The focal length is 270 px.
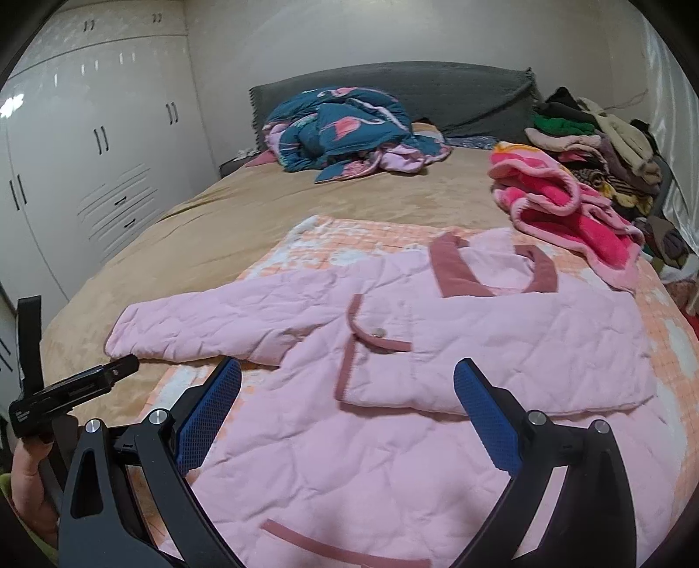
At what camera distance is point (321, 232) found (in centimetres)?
63.4

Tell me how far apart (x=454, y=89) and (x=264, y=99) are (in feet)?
4.79

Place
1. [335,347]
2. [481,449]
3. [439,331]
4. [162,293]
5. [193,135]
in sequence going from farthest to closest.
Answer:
[193,135], [162,293], [335,347], [439,331], [481,449]

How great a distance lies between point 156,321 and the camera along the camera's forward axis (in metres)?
0.41

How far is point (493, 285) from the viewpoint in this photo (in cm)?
38.3

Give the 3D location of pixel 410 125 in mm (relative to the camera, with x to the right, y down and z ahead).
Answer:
(331, -857, 1210)

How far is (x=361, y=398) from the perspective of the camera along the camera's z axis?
24.4 cm

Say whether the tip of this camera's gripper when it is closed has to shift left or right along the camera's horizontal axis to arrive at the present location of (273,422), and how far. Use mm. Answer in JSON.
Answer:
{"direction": "left", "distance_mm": 78}

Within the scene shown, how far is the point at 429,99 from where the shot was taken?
4.752 ft

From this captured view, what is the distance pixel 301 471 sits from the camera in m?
0.20

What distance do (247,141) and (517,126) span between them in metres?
2.31

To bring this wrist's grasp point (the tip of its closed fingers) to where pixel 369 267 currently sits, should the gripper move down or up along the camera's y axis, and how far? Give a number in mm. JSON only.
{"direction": "up", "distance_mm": 69}

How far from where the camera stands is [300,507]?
0.565ft

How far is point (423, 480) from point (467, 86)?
6.734 feet

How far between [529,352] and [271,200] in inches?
36.57

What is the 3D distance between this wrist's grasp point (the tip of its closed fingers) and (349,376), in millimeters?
140

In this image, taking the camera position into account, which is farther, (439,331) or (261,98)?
(261,98)

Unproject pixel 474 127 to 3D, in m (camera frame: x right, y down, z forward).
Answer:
(0.858, -1.083, 1.446)

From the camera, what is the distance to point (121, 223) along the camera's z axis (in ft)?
4.95

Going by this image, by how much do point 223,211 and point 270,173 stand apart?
1.725ft

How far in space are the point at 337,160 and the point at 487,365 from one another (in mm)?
1030

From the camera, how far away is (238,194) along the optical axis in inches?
43.19

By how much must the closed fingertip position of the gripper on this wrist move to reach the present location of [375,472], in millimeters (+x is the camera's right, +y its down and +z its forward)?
(23, 130, 68)

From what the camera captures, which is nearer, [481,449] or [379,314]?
[481,449]

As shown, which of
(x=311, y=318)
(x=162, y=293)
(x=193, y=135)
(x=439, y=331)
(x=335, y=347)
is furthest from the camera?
(x=193, y=135)

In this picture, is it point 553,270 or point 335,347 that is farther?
point 553,270

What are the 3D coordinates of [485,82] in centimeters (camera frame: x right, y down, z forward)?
(94.1, -140.3, 125.8)
